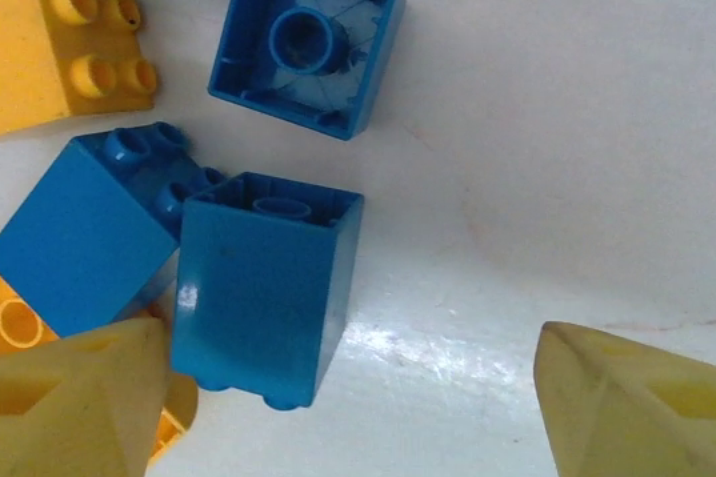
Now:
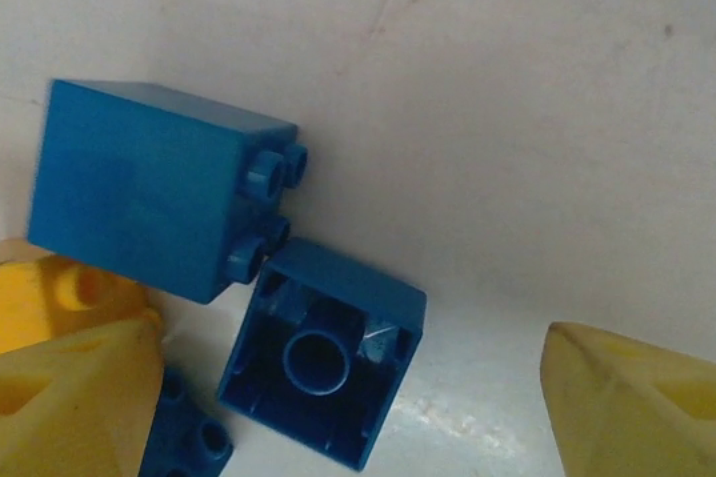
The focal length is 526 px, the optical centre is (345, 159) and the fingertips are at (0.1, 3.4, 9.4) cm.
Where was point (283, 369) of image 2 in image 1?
[269, 51]
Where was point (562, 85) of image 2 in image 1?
out of view
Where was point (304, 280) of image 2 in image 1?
out of view
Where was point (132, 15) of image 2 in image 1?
out of view
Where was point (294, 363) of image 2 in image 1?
[279, 45]
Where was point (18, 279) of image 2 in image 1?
out of view
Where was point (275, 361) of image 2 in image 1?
[263, 50]
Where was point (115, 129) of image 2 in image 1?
out of view
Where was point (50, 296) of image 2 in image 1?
out of view
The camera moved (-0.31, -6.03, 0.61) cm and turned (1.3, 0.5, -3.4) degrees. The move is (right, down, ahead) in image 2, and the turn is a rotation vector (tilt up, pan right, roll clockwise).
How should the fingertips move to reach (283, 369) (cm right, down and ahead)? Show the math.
In image 1: (269, 51)
Lens distortion: small
With the camera's turn undone = (269, 51) rotated by (-1.3, -0.5, 3.4) degrees = (271, 59)
Shift in y = 59 - 369 = -310 px
Pixels from centre = 59 - 159 = -100 px
Depth = (focal length * move down - pixels from centre * move ahead) / shift = (526 * (-6.03) - (-100) * 0.61) / (-310) = (-3171.78 - (-61)) / (-310) = -3110.78 / (-310) = 10.0 cm
Right of the camera = (x - centre x) * depth / focal length = (283 - 345) * 10.0 / 526 = -1.2 cm
Down from the camera = (y - centre y) * depth / focal length = (369 - 159) * 10.0 / 526 = 4.0 cm
From the fingertips = (right, down, depth) - fingertips = (-1.2, 4.0, 10.0) - (0.1, 3.4, 9.4) = (-1.3, 0.6, 0.6) cm
Would the fingertips close on that exact spot? yes
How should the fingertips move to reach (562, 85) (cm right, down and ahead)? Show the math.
In image 1: out of view, so can't triangulate
Estimated depth ~ 10.5 cm
Right of the camera = (x - centre x) * depth / focal length = (562 - 345) * 10.5 / 526 = 4.3 cm
Down from the camera = (y - centre y) * depth / focal length = (85 - 159) * 10.5 / 526 = -1.5 cm
From the fingertips = (right, down, depth) - fingertips = (4.3, -1.5, 10.5) - (0.1, 3.4, 9.4) = (4.2, -4.9, 1.1) cm
Would the fingertips close on that exact spot? no
